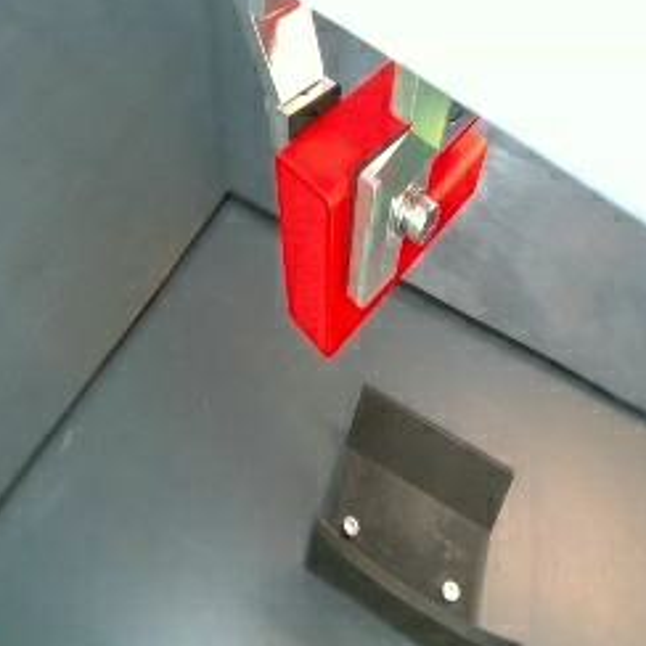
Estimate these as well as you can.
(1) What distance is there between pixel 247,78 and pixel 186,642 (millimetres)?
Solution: 395
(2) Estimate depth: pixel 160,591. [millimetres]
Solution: 276
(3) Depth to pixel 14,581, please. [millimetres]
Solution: 268
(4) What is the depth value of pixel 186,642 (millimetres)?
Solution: 265
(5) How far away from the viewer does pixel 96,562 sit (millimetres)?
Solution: 280
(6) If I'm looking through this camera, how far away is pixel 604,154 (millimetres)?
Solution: 65
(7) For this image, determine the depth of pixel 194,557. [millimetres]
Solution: 289
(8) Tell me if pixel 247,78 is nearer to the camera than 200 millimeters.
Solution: Nope
